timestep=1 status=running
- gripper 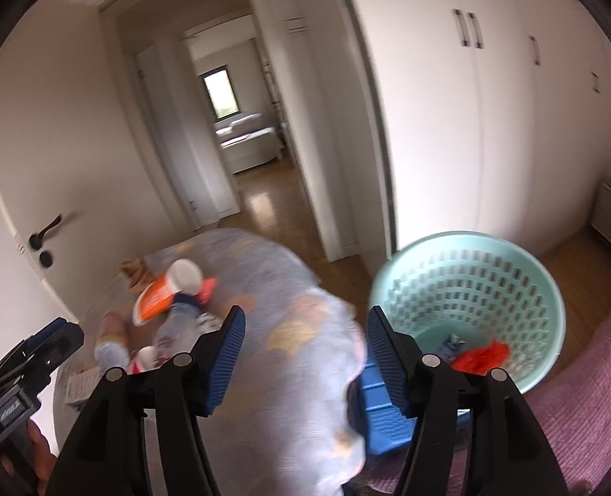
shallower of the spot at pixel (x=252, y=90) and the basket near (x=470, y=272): basket near (x=470, y=272)
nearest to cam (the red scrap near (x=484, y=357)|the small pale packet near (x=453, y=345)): red scrap
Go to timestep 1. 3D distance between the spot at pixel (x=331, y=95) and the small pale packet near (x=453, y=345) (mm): 945
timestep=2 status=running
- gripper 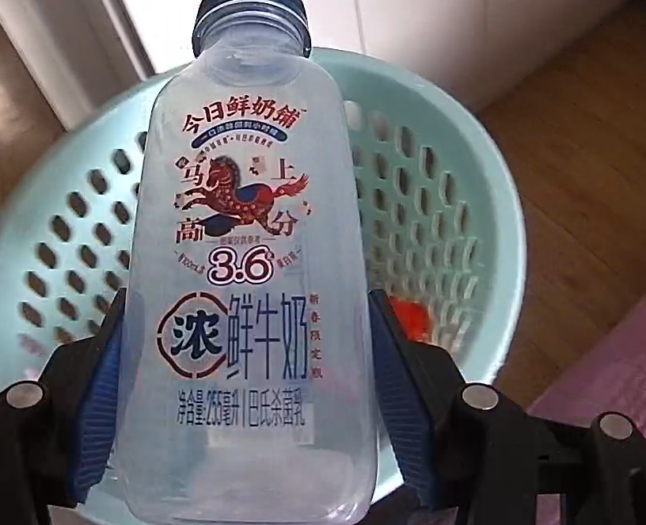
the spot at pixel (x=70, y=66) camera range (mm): 1014
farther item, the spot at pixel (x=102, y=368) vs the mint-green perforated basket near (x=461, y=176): mint-green perforated basket near (x=461, y=176)
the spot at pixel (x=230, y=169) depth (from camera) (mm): 113
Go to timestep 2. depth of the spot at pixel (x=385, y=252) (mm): 346
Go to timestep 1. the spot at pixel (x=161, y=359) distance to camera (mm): 211
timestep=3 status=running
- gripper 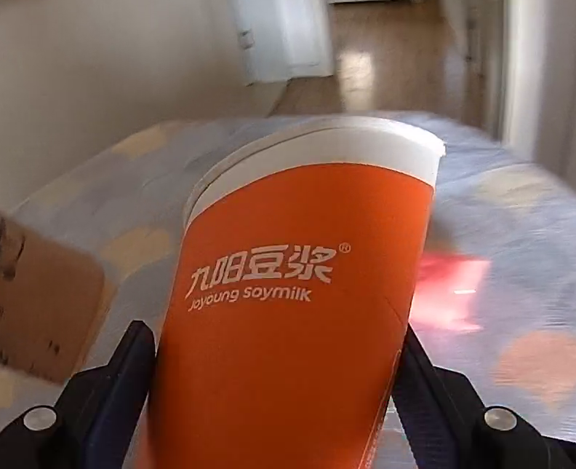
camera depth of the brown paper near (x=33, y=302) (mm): 150
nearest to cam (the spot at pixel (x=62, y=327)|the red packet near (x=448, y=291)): spot at pixel (x=62, y=327)
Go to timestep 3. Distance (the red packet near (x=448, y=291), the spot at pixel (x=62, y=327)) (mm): 174
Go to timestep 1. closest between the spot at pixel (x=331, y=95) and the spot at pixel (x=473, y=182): spot at pixel (x=473, y=182)
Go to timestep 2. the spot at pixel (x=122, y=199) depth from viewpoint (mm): 299
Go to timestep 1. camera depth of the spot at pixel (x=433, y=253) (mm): 343
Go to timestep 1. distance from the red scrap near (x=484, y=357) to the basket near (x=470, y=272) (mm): 147
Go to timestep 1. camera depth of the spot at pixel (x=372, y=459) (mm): 342
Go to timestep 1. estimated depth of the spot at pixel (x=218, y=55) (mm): 3666
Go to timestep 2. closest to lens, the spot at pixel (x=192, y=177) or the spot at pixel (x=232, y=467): spot at pixel (x=232, y=467)
